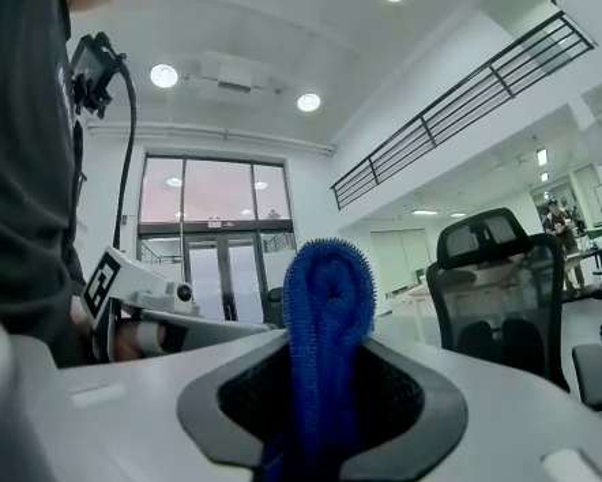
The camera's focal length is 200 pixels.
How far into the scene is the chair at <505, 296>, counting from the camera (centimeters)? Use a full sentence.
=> The chair at <505, 296> sits 49.1 centimeters from the camera.
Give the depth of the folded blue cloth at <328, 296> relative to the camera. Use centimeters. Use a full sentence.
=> The camera sees the folded blue cloth at <328, 296> at a depth of 9.2 centimeters.
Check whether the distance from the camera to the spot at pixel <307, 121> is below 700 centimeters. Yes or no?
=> yes
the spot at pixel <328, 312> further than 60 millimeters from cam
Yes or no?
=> yes
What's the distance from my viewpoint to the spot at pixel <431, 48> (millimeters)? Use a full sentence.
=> The camera is separated from the spot at pixel <431, 48> by 2514 millimeters.
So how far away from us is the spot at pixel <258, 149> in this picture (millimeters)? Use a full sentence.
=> The spot at pixel <258, 149> sits 4876 millimeters from the camera.
